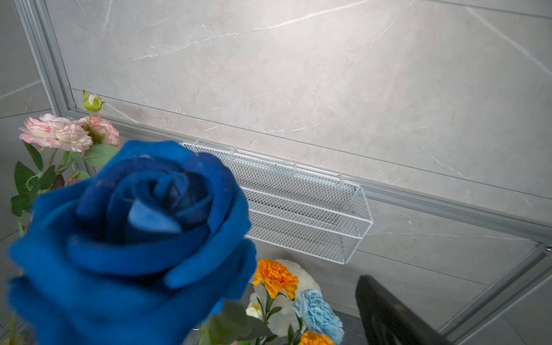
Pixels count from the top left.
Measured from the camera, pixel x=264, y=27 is 352 millimeters away.
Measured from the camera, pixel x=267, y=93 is 402 millimeters away.
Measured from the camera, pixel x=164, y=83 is 440 millimeters away.
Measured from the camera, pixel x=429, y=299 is 562 millimeters away.
